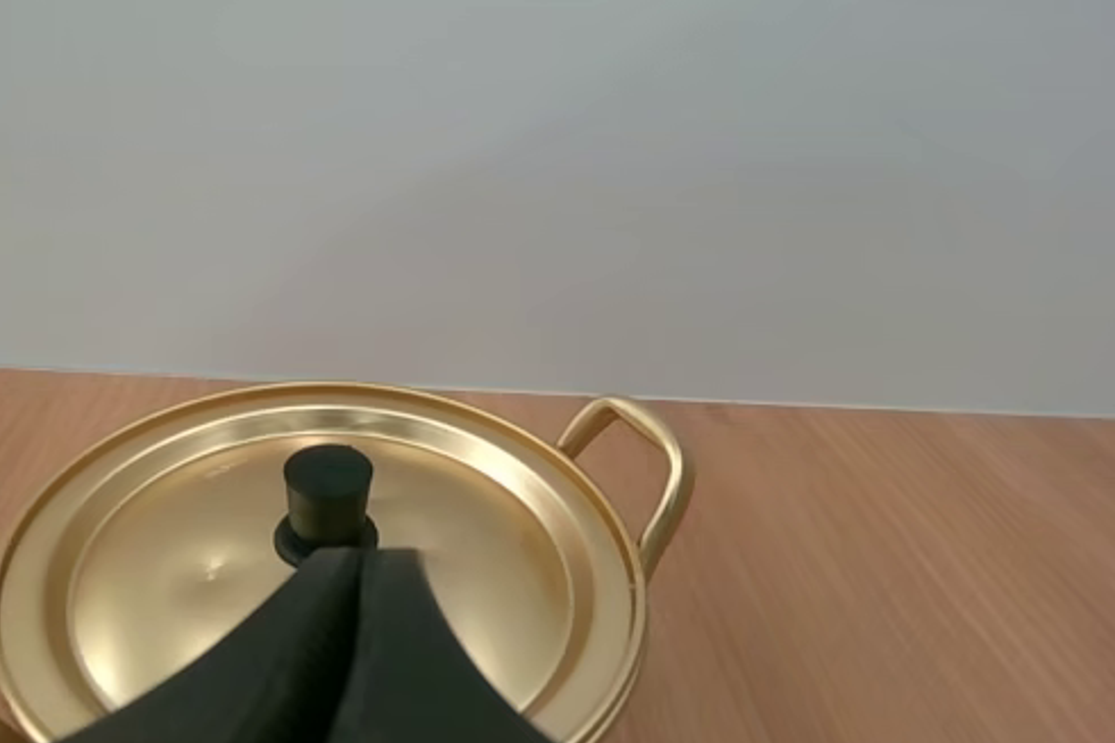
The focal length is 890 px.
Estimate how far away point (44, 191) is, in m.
0.387
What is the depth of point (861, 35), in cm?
37.9
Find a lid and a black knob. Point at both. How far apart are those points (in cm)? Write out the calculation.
Lid: at (146, 551), depth ~ 23.5 cm
Black knob: at (328, 476), depth ~ 22.5 cm
Difference in the image plane ~ 5.5 cm
Depth difference = 23.5 - 22.5 = 1.0 cm
Total distance = sqrt(difference in the image plane**2 + depth difference**2) = sqrt(5.5**2 + 1.0**2) = 5.6 cm
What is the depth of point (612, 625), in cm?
22.7
